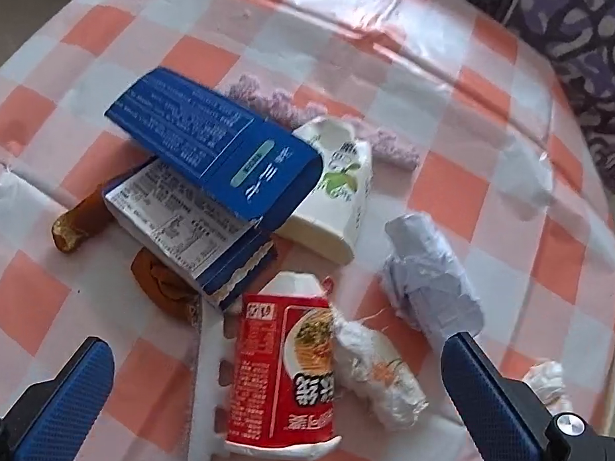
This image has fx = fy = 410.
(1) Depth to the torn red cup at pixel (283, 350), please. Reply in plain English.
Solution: It's roughly 20.1 centimetres from the lens.
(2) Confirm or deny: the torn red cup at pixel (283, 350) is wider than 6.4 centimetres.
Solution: no
